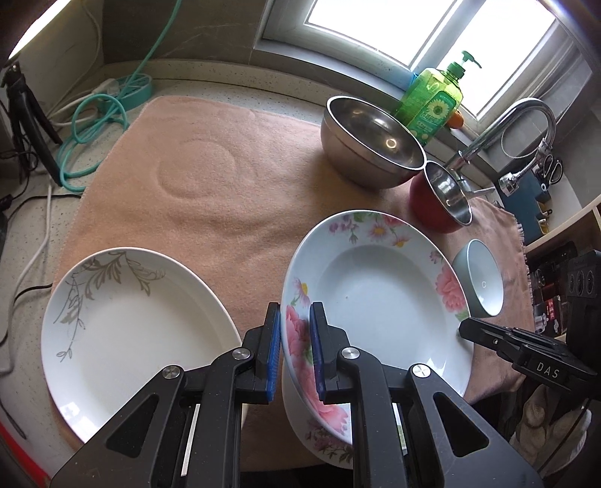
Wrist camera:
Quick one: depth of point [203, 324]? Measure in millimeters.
Roughly 156 mm from the viewpoint.

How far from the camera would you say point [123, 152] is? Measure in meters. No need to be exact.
Its depth is about 0.19 m.

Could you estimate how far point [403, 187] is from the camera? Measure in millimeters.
It's about 321 mm away.

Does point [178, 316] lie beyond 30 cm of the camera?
no

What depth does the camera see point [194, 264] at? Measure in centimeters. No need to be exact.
Somewhere near 18 cm.

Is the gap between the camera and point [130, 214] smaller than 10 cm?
no

